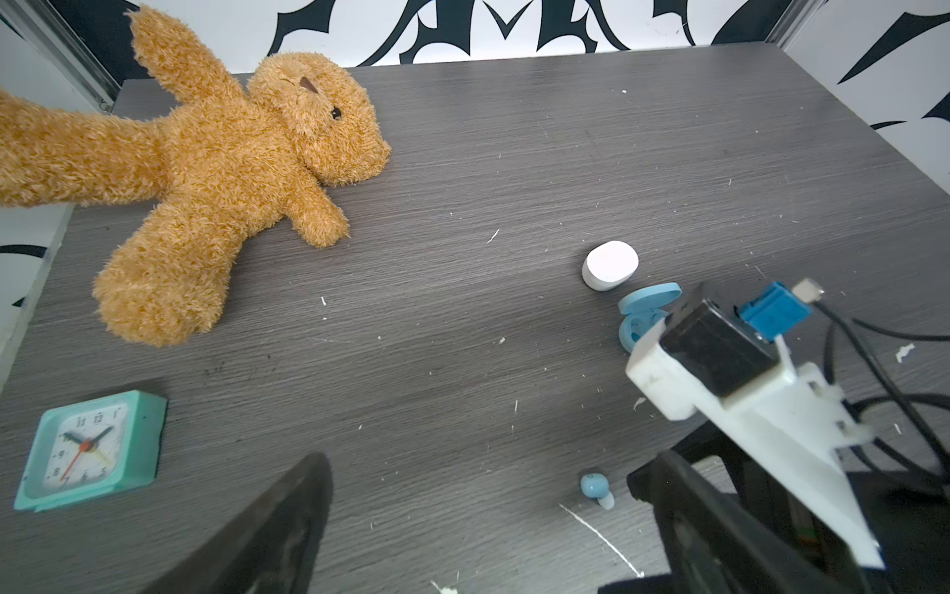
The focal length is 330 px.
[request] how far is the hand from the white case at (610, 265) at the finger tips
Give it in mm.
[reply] Around 286mm
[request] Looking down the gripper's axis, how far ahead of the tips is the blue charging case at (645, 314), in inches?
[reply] Around 8.5in
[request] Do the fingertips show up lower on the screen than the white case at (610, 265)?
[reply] Yes
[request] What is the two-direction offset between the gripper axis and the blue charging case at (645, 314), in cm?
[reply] 15.9cm to the right / 8.4cm down
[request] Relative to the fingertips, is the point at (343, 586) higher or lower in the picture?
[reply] Lower
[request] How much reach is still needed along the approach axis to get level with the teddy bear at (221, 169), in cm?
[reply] Around 24.7cm
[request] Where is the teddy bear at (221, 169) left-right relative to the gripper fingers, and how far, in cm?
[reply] 23.2cm to the left
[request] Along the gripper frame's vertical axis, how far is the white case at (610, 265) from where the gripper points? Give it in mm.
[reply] 50mm down
